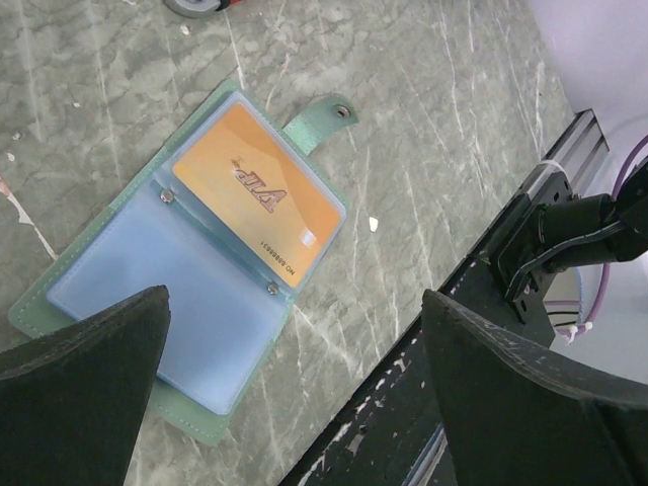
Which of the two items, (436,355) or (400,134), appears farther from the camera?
(400,134)

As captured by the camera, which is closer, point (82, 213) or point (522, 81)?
point (82, 213)

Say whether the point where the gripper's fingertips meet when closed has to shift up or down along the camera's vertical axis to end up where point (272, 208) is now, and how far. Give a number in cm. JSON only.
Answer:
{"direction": "up", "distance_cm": 3.6}

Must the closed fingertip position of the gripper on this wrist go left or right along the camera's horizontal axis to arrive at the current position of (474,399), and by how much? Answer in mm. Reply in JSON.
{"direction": "right", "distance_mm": 45}

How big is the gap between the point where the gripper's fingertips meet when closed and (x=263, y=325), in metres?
0.076

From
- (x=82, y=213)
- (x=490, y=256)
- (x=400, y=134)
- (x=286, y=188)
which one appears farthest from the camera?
(x=490, y=256)

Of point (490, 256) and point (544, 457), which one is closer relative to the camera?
point (544, 457)

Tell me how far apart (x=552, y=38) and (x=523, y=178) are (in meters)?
0.263

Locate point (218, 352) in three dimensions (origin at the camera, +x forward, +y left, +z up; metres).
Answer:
(0.200, 0.049, -0.051)

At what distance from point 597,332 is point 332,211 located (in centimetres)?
41.0

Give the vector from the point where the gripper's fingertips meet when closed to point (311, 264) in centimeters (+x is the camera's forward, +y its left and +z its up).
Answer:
(8.8, -0.3, 0.7)

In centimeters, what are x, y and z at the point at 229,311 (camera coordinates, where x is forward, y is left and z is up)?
(20.7, 4.5, -3.3)

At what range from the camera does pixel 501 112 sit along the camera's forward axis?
442 millimetres

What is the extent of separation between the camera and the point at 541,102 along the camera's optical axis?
1.679 feet

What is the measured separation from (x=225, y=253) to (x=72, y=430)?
12.7cm

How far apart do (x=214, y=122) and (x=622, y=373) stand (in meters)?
0.560

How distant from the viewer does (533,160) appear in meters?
0.472

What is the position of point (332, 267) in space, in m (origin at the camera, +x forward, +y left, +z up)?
(0.267, -0.005, -0.015)

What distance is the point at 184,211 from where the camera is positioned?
0.200 meters

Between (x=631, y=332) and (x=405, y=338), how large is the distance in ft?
1.422

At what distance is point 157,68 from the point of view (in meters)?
0.216

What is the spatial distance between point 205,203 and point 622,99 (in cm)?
61.7

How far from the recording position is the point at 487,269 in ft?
1.226

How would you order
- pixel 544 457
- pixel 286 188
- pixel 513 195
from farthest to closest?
pixel 513 195 > pixel 286 188 > pixel 544 457

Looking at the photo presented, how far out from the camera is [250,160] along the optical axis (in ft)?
0.728

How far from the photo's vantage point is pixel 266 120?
0.775ft

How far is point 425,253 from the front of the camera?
1.071ft
